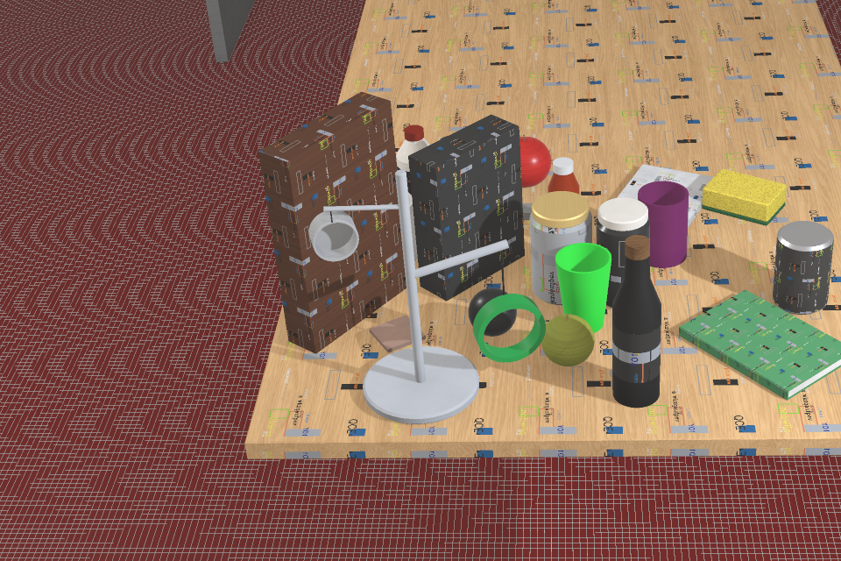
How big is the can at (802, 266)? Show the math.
Physical size ≈ 12.7 cm
Opposite edges: (799, 314), (806, 220)
Apparent size = √((806 − 799)² + (314 − 220)²) = 94 px
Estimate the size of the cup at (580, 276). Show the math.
Physical size ≈ 10.0 cm
Opposite edges: (576, 315), (585, 243)
Apparent size = √((585 − 576)² + (315 − 243)²) = 73 px
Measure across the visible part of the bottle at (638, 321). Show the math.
Physical size ≈ 5.8 cm
Opposite edges: (612, 321), (660, 321)
Apparent size = 660 − 612 = 48 px
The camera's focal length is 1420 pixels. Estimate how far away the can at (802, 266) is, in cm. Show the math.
Distance = focal length × physical size ÷ apparent size = 1420 × 12.7 ÷ 94 = 191.9 cm
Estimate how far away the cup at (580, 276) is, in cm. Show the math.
Distance = focal length × physical size ÷ apparent size = 1420 × 10.0 ÷ 73 = 194.5 cm
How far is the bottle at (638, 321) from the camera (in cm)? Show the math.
Distance = focal length × physical size ÷ apparent size = 1420 × 5.8 ÷ 48 = 171.6 cm
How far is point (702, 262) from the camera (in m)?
2.069
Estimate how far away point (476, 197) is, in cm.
199.4
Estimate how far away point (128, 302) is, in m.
3.613
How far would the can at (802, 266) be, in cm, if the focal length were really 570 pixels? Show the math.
Distance = focal length × physical size ÷ apparent size = 570 × 12.7 ÷ 94 = 77.0 cm
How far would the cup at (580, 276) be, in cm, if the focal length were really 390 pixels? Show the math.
Distance = focal length × physical size ÷ apparent size = 390 × 10.0 ÷ 73 = 53.4 cm
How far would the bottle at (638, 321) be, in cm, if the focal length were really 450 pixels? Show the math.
Distance = focal length × physical size ÷ apparent size = 450 × 5.8 ÷ 48 = 54.4 cm
